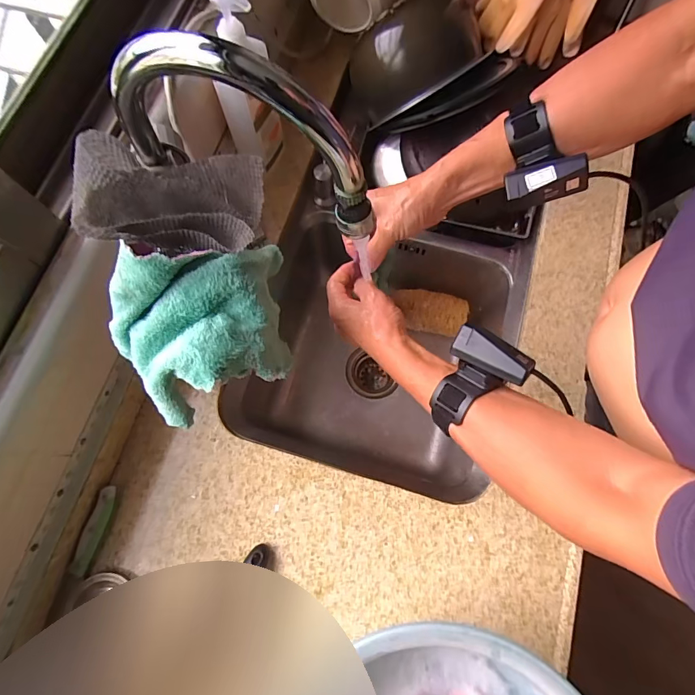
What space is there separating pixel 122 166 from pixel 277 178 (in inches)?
12.82

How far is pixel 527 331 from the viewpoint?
1.881ft

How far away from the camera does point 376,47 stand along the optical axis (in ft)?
1.895

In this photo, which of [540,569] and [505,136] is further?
[540,569]

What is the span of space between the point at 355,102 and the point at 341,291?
389mm

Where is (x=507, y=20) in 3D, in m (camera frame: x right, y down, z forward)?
(0.226, -0.464, 0.580)

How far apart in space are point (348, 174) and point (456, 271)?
0.436 m

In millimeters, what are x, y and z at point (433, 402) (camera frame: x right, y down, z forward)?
(78, 50, 373)

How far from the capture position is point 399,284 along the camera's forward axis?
0.759m

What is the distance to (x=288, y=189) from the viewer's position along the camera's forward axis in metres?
0.644

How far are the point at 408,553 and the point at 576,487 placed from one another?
269mm

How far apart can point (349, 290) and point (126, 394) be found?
12.17 inches

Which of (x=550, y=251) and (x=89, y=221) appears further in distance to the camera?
(x=550, y=251)

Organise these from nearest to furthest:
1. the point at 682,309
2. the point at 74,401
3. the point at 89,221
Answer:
the point at 682,309, the point at 89,221, the point at 74,401

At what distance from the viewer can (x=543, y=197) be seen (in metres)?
0.379

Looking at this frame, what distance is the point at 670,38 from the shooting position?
0.309 metres

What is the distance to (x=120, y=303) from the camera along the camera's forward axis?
0.331 meters

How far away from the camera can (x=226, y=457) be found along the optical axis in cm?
52.8

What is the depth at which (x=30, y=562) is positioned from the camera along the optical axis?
0.442 meters

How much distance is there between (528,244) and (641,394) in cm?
40.1

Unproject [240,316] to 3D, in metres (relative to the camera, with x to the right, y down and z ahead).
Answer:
(-0.092, -0.027, 0.353)

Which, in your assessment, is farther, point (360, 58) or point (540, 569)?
point (360, 58)

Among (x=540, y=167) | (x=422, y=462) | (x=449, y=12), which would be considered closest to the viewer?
(x=540, y=167)
